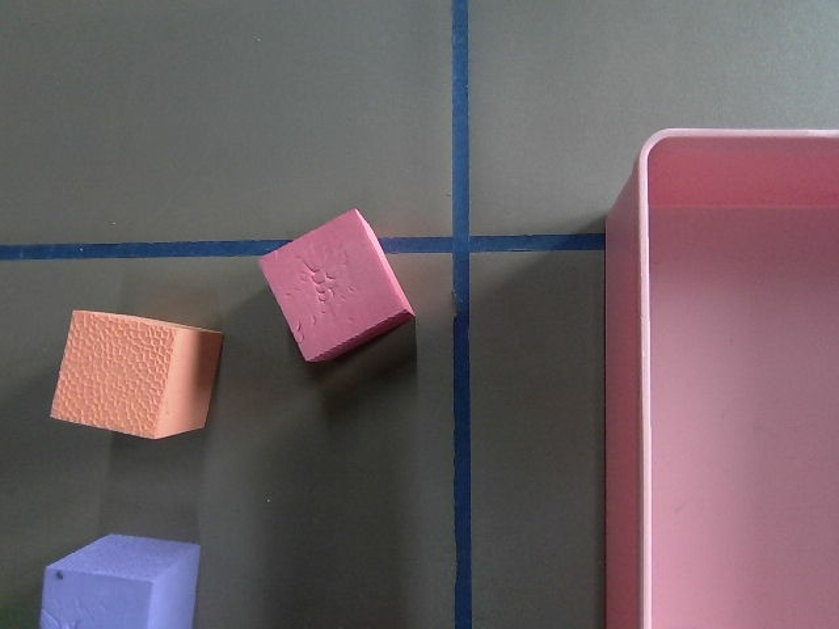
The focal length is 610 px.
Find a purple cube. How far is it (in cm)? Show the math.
Pixel: (123, 582)
Endpoints: (45, 581), (195, 581)
Span in pixels = 195 - 45 = 150 px
Physical span ≈ 8.0 cm
Distance from the camera = focal length · physical span / span in pixels = 610 · 8.0 / 150 = 32.5 cm
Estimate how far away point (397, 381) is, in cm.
37.2
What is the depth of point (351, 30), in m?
0.39
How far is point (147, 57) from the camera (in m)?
0.40
